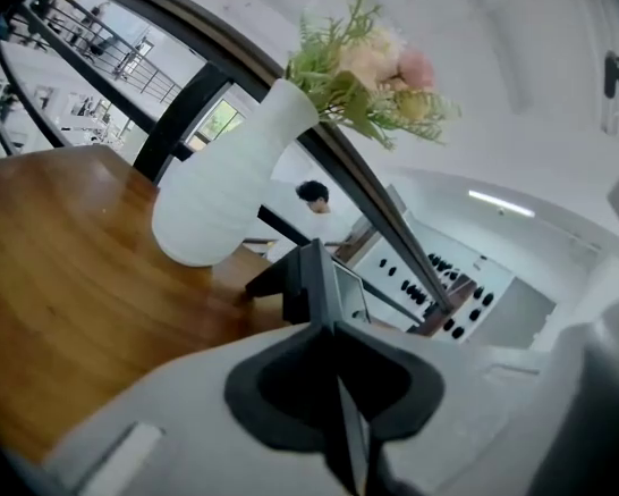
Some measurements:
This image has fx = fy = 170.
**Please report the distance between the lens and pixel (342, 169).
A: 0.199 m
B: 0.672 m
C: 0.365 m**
C

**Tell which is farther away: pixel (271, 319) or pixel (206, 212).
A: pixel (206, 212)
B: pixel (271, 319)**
B

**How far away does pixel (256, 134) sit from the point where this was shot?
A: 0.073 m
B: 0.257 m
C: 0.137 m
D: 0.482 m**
C

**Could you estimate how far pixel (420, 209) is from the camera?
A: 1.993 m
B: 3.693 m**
B

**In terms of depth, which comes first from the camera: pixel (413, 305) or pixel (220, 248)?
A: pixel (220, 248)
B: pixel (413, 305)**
A

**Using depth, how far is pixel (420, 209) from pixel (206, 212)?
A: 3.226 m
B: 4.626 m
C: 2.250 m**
B

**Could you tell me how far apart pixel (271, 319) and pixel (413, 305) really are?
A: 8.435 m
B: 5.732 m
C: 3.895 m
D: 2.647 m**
C

